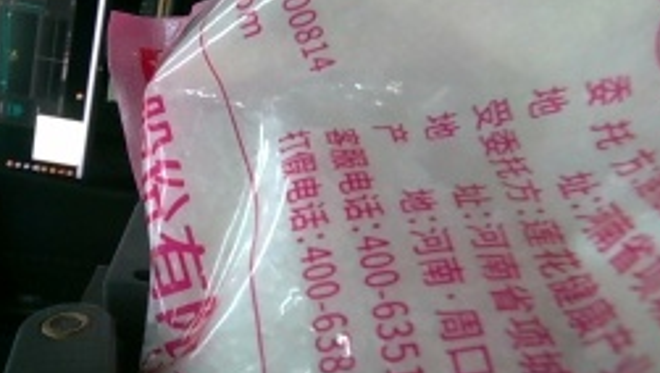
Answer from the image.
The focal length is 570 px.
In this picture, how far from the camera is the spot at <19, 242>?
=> About 159cm.
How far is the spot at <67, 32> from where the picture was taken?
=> About 158cm.
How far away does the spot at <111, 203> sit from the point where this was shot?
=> About 164cm.
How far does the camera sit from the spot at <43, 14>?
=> About 156cm.
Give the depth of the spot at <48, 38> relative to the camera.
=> About 157cm.
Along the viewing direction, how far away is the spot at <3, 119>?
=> About 157cm.
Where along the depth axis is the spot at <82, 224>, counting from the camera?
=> About 163cm.
